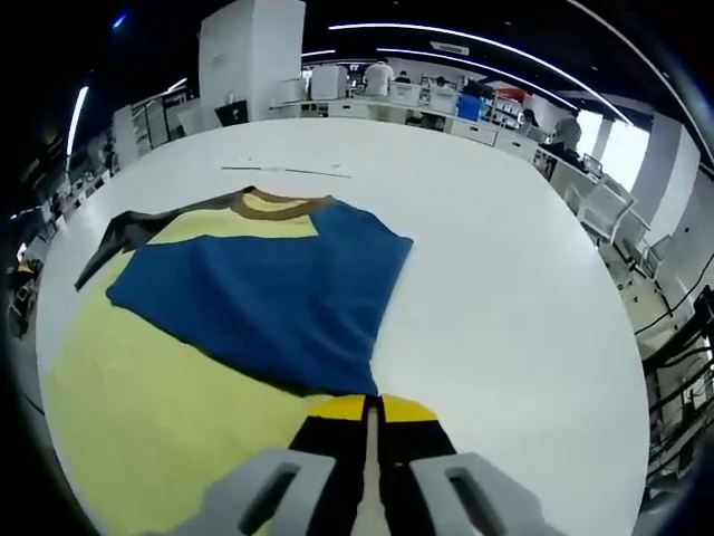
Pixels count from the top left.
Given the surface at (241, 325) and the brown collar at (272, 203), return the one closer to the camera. surface at (241, 325)
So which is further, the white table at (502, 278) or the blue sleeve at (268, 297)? white table
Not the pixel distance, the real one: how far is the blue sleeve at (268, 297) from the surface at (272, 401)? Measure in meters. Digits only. 0.071
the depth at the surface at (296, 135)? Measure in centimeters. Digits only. 52.3
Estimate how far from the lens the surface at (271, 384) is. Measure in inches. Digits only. 4.6
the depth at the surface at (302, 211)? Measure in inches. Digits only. 9.1
